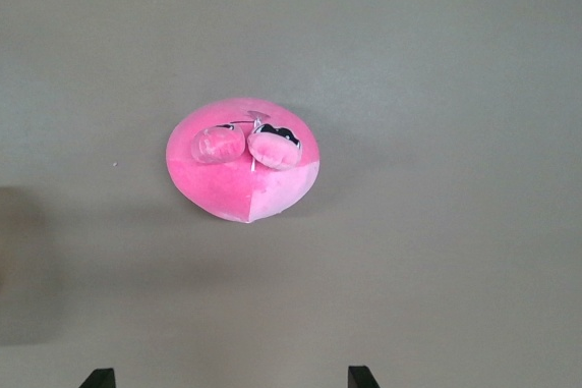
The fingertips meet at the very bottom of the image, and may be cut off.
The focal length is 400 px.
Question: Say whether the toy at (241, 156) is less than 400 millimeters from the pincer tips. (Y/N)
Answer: Y.

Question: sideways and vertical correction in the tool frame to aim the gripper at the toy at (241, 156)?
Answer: 4 millimeters to the left, 106 millimeters up.

